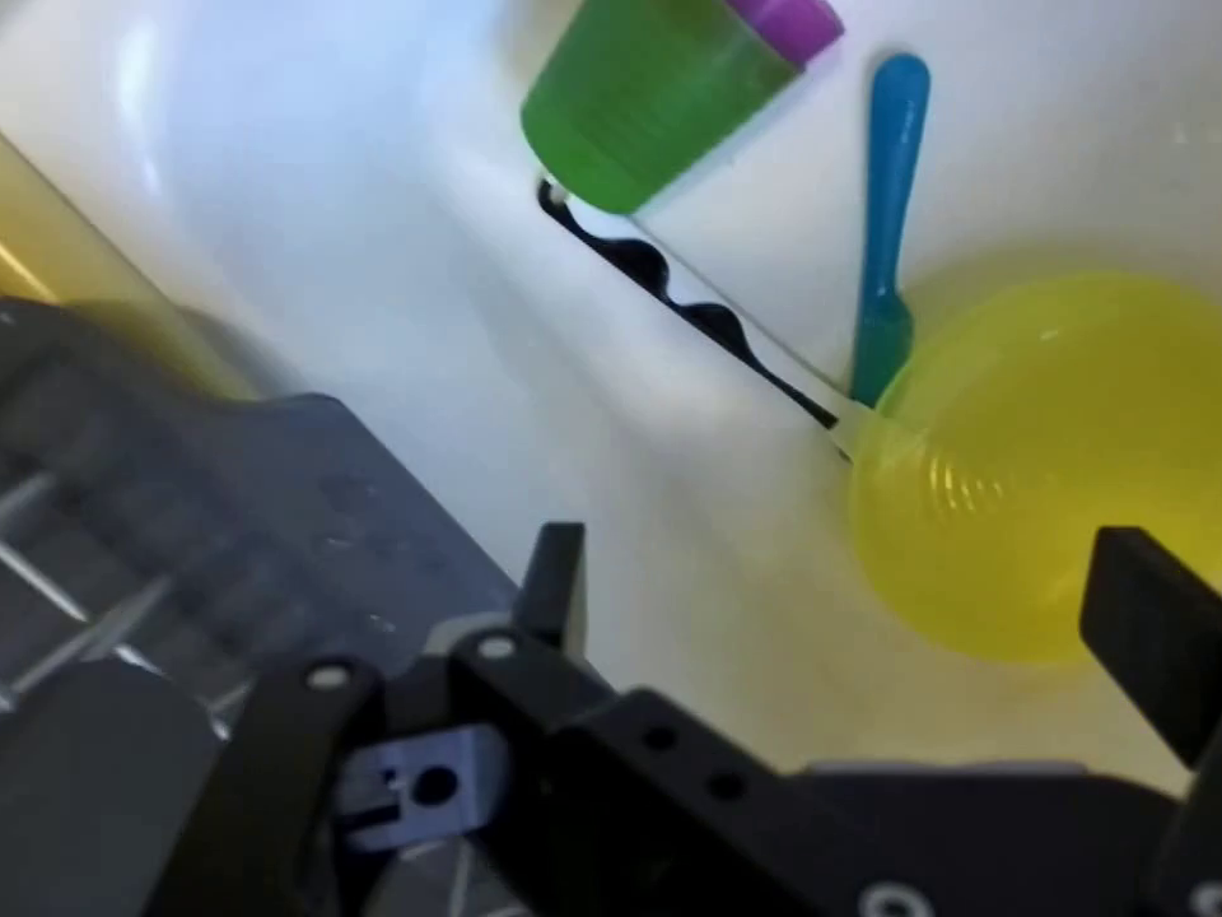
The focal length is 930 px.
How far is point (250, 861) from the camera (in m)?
0.081
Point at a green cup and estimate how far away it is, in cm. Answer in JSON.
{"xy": [665, 71], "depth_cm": 30.3}
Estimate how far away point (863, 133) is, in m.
0.373
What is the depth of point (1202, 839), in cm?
7.5
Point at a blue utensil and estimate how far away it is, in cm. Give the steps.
Location: (901, 84)
Endpoints: (879, 396), (903, 54)
Span in pixels = √((903 - 879)² + (396 - 54)²) = 343 px
True span ≈ 14.1 cm
Depth = focal length × true span / span in pixels = 930 × 14.1 / 343 = 38.2 cm
